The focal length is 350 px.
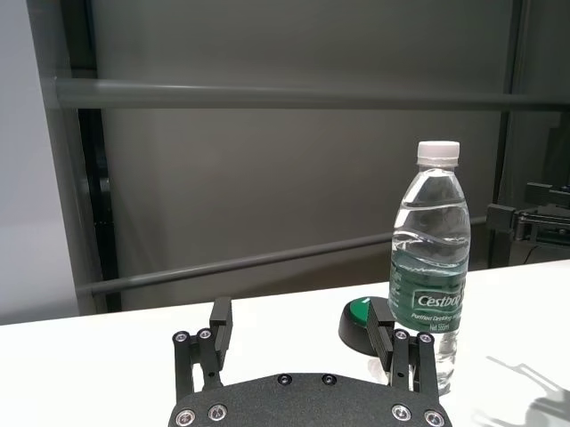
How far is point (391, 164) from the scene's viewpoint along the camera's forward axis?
105.3 cm

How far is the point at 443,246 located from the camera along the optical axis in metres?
0.272

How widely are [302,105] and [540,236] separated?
1.740 feet

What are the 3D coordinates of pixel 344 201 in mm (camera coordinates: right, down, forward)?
(180, -33, 1014)

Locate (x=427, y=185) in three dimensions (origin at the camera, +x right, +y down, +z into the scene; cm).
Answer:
(11.6, -2.2, 27.8)

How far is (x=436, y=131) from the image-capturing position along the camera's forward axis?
1099 mm

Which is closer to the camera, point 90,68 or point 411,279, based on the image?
point 411,279

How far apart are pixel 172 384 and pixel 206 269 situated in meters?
0.385

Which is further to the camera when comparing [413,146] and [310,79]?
[413,146]

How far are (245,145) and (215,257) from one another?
0.964 ft

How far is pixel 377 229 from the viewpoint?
1.085 meters

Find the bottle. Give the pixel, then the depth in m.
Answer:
(429, 250), 0.276 m

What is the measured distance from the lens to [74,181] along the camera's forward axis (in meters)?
0.573

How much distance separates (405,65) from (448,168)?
0.859m

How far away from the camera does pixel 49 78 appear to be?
0.463 m

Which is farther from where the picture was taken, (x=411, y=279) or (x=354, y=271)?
(x=354, y=271)

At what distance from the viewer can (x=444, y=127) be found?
1111 millimetres

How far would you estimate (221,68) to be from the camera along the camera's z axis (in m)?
0.803
